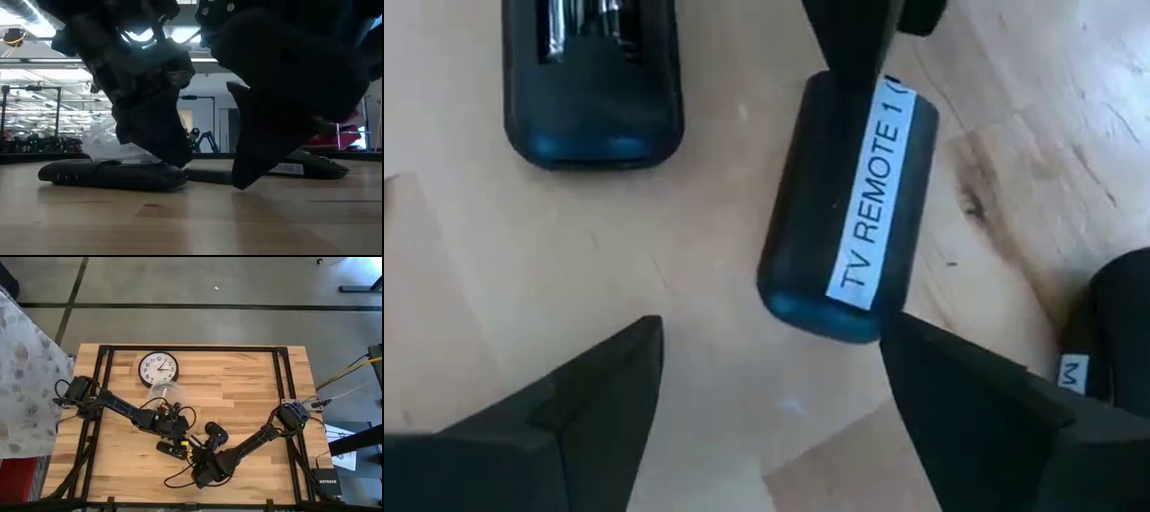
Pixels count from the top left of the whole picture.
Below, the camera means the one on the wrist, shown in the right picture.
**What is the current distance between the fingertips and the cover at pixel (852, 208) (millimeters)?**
About 37 millimeters.

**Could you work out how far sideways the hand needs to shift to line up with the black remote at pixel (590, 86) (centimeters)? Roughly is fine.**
Left by 4 centimeters.

